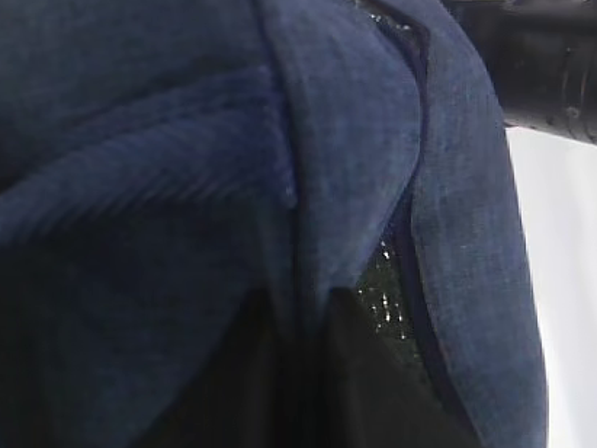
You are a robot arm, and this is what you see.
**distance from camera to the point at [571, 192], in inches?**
Approximately 21.4 in.

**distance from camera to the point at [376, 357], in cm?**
That's 9.5 cm.

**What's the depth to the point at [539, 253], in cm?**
51.2 cm.

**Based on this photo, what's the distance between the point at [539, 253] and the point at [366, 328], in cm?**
They're about 43.9 cm apart.

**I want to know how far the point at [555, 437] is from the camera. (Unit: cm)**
The camera is 50.8 cm from the point at [555, 437].

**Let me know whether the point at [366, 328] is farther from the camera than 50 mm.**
yes

